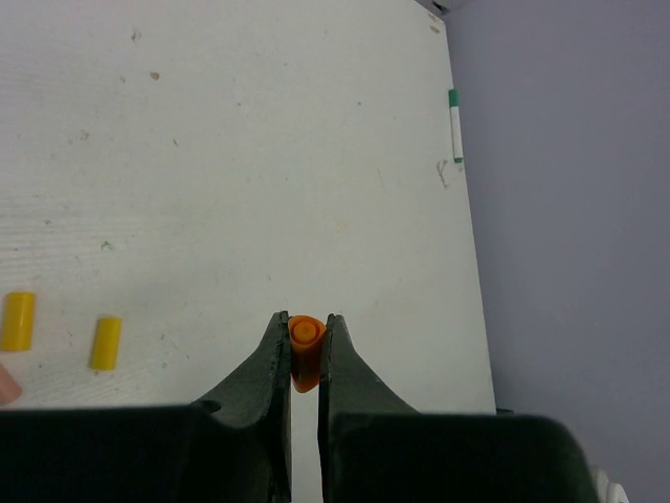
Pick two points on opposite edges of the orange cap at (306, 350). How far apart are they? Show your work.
True span ~ 2.4 cm
Edges: (306, 315), (306, 391)
Span in pixels = 391 - 315 = 76 px
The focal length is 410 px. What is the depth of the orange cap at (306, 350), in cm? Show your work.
Depth = focal length * true span / span in pixels = 410 * 2.4 / 76 = 12.9 cm
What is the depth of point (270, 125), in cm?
36.4
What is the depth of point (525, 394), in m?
0.722
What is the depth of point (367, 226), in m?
0.464
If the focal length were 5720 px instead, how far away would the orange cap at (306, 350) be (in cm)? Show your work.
Depth = focal length * true span / span in pixels = 5720 * 2.4 / 76 = 180.6 cm
